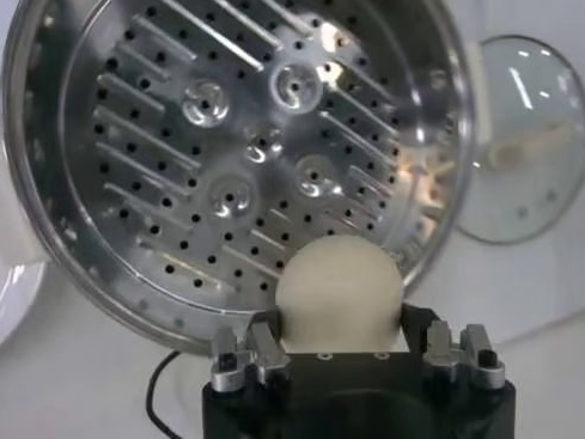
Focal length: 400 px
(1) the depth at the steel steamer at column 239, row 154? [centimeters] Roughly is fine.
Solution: Around 32 centimeters
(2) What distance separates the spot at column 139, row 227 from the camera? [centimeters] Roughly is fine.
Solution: Around 32 centimeters
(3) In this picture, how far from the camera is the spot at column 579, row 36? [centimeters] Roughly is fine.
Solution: Around 53 centimeters
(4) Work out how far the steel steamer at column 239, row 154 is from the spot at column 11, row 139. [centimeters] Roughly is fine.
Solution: Around 15 centimeters
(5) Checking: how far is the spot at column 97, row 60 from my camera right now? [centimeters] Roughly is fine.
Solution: Around 29 centimeters
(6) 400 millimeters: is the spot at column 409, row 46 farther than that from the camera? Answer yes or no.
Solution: No
